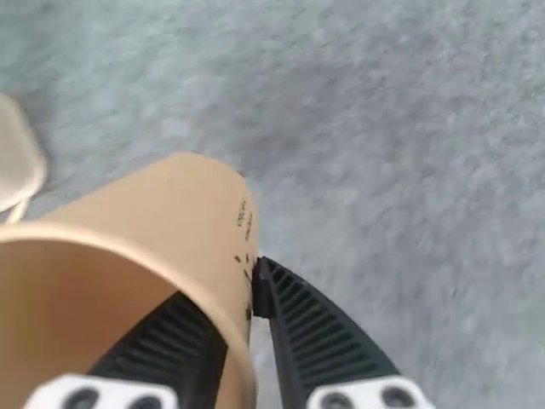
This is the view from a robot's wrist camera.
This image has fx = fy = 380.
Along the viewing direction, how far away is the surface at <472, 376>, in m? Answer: ~0.238 m
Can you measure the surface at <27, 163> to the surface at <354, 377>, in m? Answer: ~0.241 m
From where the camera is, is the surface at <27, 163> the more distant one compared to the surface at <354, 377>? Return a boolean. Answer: true
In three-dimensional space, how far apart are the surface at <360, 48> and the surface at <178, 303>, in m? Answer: ~0.200 m
